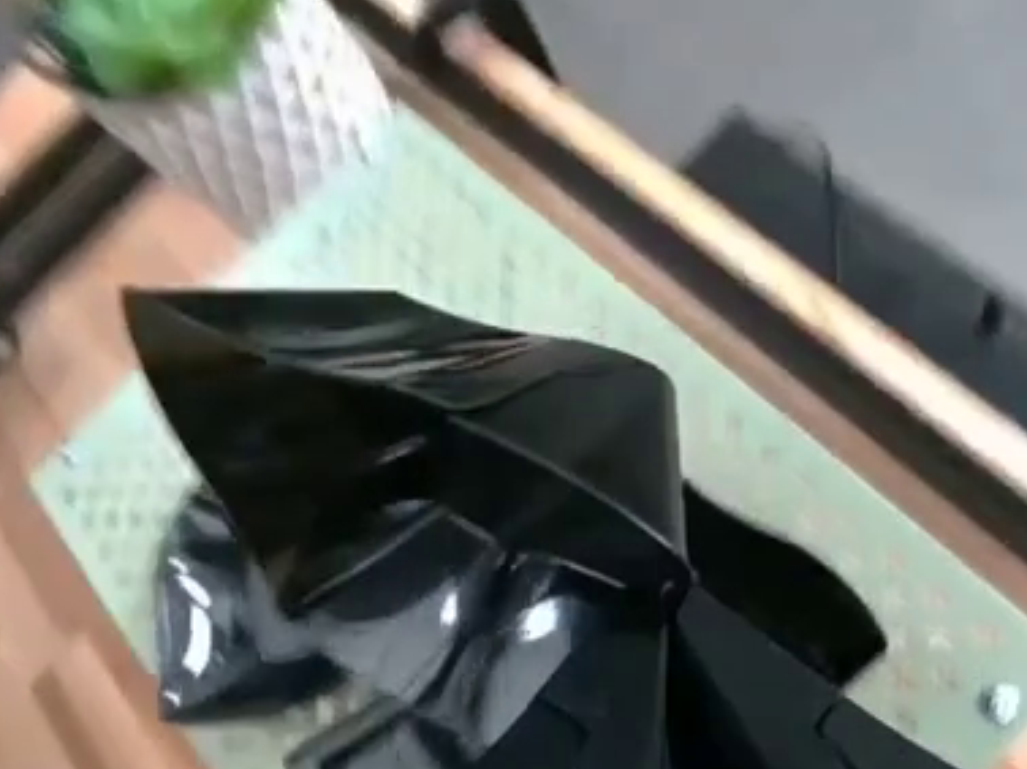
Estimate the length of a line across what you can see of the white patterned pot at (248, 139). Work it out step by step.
Physical size ~ 12.5 cm
Edge pixels: (158, 173), (362, 53)
Apparent size = sqrt((362 - 158)**2 + (173 - 53)**2) = 237 px
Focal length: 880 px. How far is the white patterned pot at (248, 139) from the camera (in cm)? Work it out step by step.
Distance = focal length * physical size / apparent size = 880 * 12.5 / 237 = 46.4 cm
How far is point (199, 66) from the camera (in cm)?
39.5
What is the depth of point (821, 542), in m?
0.261
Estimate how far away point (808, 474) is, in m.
0.267
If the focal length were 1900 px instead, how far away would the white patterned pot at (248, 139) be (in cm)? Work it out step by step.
Distance = focal length * physical size / apparent size = 1900 * 12.5 / 237 = 100.2 cm
